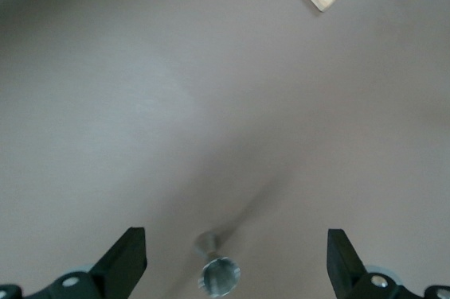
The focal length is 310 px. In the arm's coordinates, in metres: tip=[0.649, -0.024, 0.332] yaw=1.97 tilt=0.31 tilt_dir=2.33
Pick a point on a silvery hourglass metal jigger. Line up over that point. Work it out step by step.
Silvery hourglass metal jigger: pixel (218, 284)
Where the gripper would land: (191, 161)
Error right in the picture ≈ 0.023 m
Error up in the picture ≈ -0.146 m
Picture right, in the arm's axes = (cos(yaw), sin(yaw)) = (cos(1.97), sin(1.97)) = (-0.389, 0.921)
Picture up, in the arm's axes = (-sin(yaw), cos(yaw)) = (-0.921, -0.389)
Move = error right × picture right + error up × picture up = 0.023 × (-0.389, 0.921) + (-0.146) × (-0.921, -0.389) = (0.126, 0.078) m
Target = tip + move = (0.649, -0.024) + (0.126, 0.078) = (0.775, 0.054) m
Length of the move = √(0.126² + 0.078²) = 0.148 m
Lined up already (within 0.02 m)? 0.148 ≥ 0.02, so no
